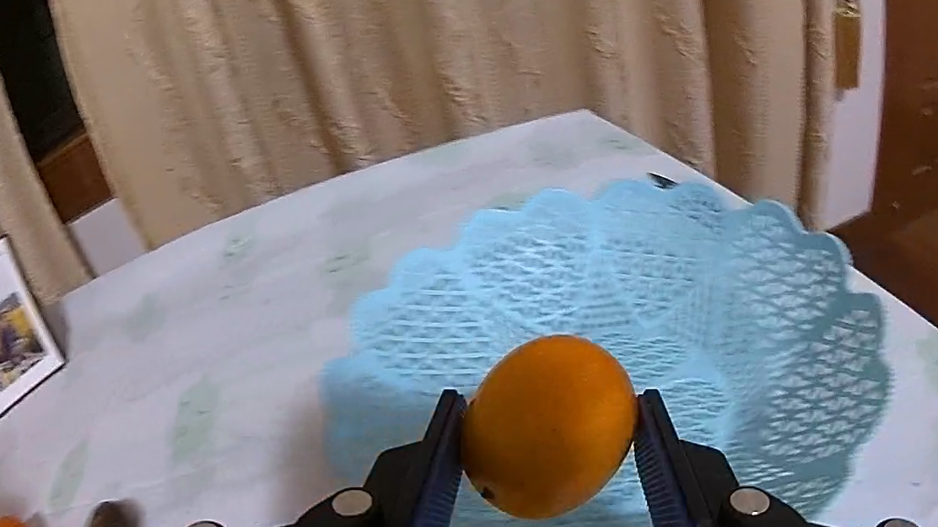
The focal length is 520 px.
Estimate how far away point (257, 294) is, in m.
0.356
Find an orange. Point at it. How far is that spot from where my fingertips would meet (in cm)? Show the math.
Where the fingertips would meet: at (550, 418), depth ≈ 12.9 cm
Orange: at (549, 424), depth ≈ 10.2 cm
Ahead = object depth − fingertip depth = 10.2 − 12.9 = -2.7 cm
Right of the fingertips ≈ 0.0 cm
Down from the fingertips ≈ -0.6 cm
Total distance = √(ahead² + right² + down²) = √((-2.7)² + 0.0² + (-0.6)²) = 2.8 cm
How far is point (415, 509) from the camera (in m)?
0.074
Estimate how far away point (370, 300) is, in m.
0.222
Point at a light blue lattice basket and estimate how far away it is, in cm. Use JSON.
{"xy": [722, 310], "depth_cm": 23.9}
